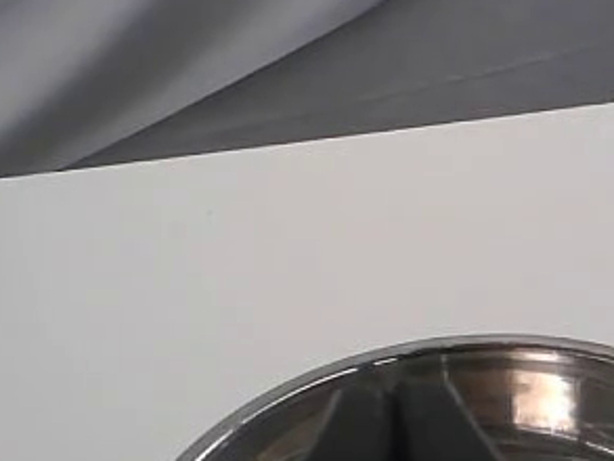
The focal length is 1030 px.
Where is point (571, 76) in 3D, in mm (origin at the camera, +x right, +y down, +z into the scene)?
(275, -161, 1058)

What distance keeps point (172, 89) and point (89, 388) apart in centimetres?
67.9

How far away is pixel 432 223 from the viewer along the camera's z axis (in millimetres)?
534

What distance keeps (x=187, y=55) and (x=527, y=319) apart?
69.7 cm

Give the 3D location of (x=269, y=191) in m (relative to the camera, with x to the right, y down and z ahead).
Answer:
(-0.021, -0.022, 0.585)

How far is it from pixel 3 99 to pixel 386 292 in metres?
0.714

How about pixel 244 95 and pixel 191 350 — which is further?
pixel 244 95

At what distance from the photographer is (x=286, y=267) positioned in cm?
51.6

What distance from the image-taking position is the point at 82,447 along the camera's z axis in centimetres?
42.2

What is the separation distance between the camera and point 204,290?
0.507m

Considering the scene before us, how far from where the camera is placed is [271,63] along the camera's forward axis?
3.535 feet

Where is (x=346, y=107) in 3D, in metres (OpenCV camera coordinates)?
(0.043, -0.131, 1.096)

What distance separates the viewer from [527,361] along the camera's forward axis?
36.5cm

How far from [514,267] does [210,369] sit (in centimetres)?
15.1

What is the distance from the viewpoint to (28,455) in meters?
0.423

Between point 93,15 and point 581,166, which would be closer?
point 581,166

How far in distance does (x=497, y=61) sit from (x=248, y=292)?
0.635m

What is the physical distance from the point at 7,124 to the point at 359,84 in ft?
1.203

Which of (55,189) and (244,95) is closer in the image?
(55,189)

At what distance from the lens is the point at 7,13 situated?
1.043 m

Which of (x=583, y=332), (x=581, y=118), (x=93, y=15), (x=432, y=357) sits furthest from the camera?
(x=93, y=15)

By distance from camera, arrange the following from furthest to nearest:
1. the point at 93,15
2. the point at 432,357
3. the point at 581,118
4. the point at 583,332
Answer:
the point at 93,15 → the point at 581,118 → the point at 583,332 → the point at 432,357

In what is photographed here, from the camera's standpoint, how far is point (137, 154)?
1134 millimetres
